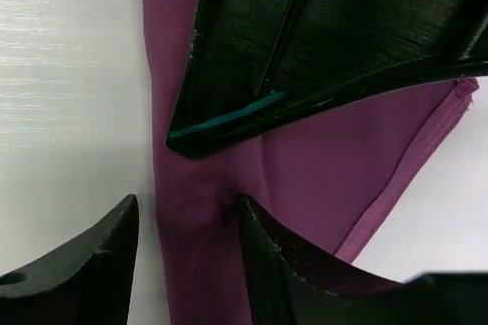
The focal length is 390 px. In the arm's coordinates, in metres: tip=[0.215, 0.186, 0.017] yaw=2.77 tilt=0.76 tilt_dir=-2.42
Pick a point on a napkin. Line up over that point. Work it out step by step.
Napkin: at (418, 163)
Where the gripper would land: (184, 201)
Offset right in the picture ≈ 0.133 m
Offset up in the picture ≈ 0.001 m
Picture right, in the arm's axes = (cos(yaw), sin(yaw)) = (cos(2.77), sin(2.77)) = (-0.932, 0.363)
Picture up, in the arm's axes = (-sin(yaw), cos(yaw)) = (-0.363, -0.932)
Move = offset right × picture right + offset up × picture up = 0.133 × (-0.932, 0.363) + 0.001 × (-0.363, -0.932) = (-0.124, 0.047) m
Target = tip + move = (0.215, 0.186) + (-0.124, 0.047) = (0.091, 0.233) m
Distance to move = √((-0.124)² + 0.047²) = 0.133 m
Lined up before the move (within 0.02 m)? 0.133 ≥ 0.02, so no
